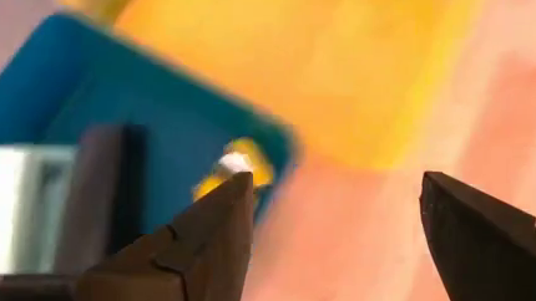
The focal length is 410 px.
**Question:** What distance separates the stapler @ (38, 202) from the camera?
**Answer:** 0.252 metres

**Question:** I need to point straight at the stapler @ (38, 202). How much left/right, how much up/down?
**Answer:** left: 0.173 metres / down: 0.083 metres

